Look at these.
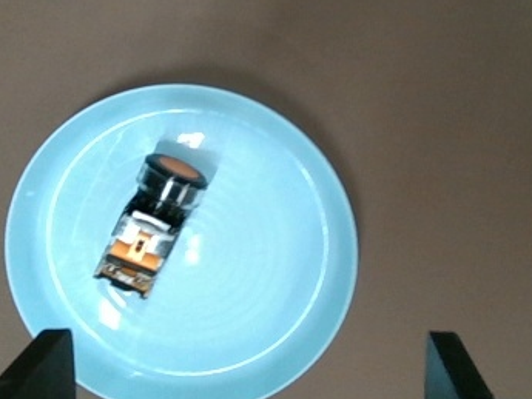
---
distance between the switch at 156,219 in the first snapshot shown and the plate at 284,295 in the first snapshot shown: 0.089 m
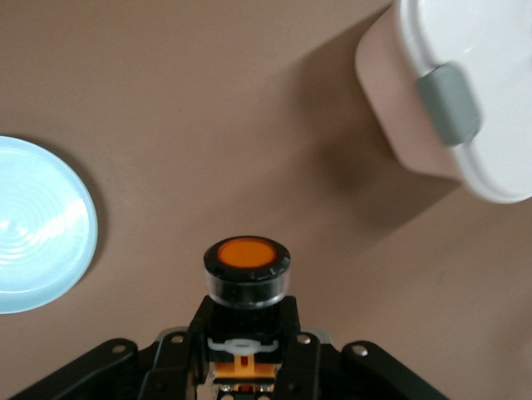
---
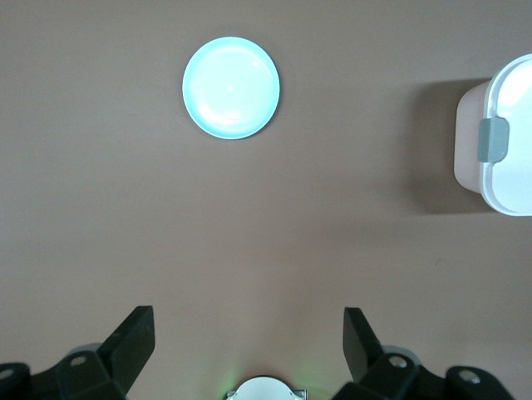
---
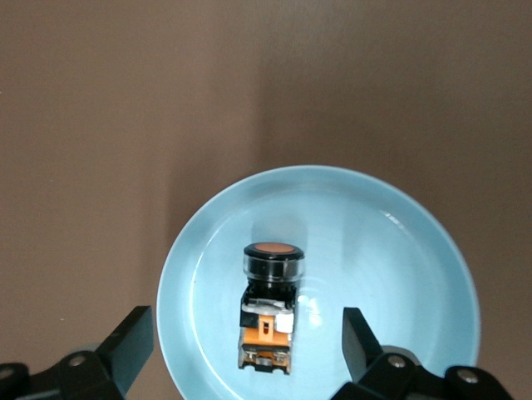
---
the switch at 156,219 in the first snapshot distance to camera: 0.297 m
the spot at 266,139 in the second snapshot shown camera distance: 0.390 m
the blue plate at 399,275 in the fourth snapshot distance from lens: 0.191 m
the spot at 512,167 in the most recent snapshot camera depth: 0.185 m
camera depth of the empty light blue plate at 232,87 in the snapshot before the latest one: 0.618 m
